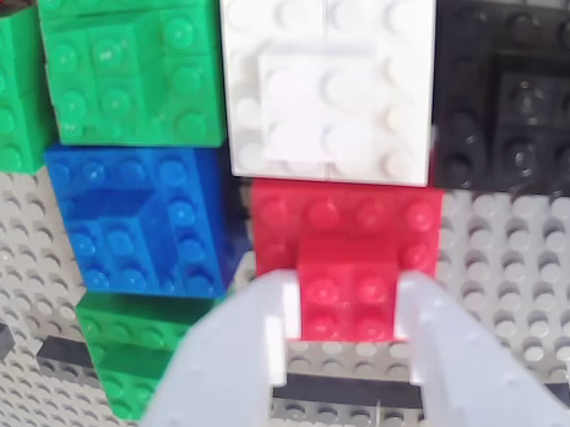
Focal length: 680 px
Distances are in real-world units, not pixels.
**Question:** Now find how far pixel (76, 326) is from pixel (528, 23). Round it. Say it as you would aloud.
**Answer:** fourteen centimetres

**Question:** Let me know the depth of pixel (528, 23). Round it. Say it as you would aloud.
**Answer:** nine centimetres

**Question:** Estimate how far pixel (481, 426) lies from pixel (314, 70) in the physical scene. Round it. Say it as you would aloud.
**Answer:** five centimetres

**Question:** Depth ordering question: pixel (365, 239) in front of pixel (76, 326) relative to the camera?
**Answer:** yep

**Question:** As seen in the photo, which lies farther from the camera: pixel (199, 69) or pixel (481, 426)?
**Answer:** pixel (199, 69)

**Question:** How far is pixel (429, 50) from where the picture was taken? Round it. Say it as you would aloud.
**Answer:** nine centimetres

